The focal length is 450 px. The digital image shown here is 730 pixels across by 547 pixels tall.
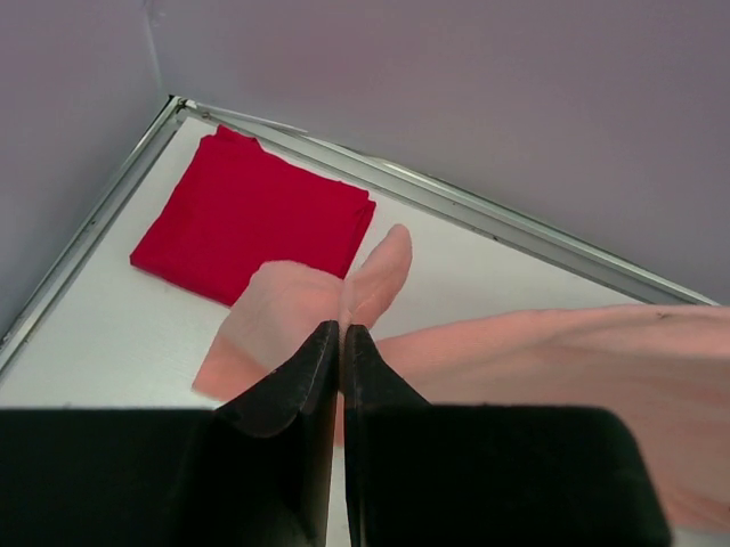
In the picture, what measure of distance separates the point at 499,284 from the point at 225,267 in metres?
0.37

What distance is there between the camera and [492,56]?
0.46m

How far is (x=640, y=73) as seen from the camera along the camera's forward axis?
42.5cm

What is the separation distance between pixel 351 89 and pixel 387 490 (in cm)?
58.4

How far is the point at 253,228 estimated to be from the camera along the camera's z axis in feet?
1.83

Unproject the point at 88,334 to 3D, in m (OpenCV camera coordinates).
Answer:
(-0.306, 0.061, 0.496)

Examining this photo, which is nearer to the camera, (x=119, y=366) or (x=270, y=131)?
(x=119, y=366)

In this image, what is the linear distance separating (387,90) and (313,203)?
0.549 ft

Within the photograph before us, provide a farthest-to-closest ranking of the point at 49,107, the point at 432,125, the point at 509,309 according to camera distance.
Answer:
the point at 509,309 > the point at 432,125 > the point at 49,107

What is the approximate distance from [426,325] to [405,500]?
1.825 feet

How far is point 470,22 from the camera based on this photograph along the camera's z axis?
43.4cm

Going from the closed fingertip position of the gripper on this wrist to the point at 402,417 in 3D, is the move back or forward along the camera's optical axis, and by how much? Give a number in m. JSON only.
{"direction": "back", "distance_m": 0.115}

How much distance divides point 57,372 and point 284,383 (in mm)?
501

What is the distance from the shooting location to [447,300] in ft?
1.96

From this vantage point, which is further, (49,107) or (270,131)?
(270,131)

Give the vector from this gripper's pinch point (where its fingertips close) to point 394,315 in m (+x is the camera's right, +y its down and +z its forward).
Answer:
(0.048, 0.028, 0.426)

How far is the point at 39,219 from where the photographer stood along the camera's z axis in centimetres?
50.4

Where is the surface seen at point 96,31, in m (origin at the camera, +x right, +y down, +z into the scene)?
(-0.286, -0.270, 0.476)

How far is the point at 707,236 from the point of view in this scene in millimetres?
582

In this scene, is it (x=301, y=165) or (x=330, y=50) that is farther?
(x=301, y=165)

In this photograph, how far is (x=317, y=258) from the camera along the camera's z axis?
0.55 meters

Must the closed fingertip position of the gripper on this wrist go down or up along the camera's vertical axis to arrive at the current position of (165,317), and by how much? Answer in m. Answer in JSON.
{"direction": "down", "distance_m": 0.026}

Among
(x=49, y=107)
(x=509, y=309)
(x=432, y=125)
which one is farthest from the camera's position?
(x=509, y=309)

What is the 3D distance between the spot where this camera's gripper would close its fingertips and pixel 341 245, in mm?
421

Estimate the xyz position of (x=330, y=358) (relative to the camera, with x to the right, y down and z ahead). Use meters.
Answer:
(-0.007, 0.019, 0.109)

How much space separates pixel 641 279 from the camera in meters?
0.68

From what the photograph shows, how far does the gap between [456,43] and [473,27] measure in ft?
0.08
